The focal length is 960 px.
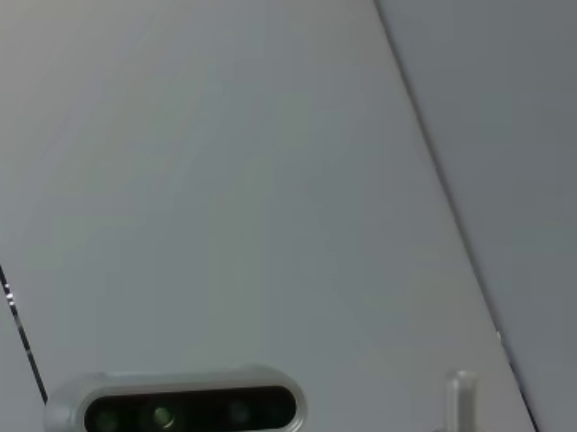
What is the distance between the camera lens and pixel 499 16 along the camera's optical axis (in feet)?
2.460

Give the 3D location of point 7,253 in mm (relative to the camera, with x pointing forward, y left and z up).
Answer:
(770, 229, -30)

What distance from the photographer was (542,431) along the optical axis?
88.4 centimetres

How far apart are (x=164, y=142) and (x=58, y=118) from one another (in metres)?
0.092

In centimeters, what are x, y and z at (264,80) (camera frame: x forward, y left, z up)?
(86.6, 2.2, 12.1)

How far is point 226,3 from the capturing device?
0.868 m

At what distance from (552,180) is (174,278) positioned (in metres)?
0.312

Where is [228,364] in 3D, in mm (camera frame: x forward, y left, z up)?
(813, 51, -127)

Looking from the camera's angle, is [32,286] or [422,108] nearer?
[32,286]

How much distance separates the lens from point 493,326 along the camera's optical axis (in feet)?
2.938

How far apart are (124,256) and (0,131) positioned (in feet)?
0.474

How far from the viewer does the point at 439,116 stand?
875 mm

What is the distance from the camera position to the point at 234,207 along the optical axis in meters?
0.837

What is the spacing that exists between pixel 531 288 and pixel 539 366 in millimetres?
78

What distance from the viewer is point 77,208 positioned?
79.4 cm

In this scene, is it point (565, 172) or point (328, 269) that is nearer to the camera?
point (565, 172)

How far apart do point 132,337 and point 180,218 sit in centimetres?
11.0

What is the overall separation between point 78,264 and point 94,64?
17.2 cm

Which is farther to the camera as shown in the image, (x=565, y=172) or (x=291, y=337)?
(x=291, y=337)

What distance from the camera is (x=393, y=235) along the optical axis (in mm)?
880

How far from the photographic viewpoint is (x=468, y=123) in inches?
32.82
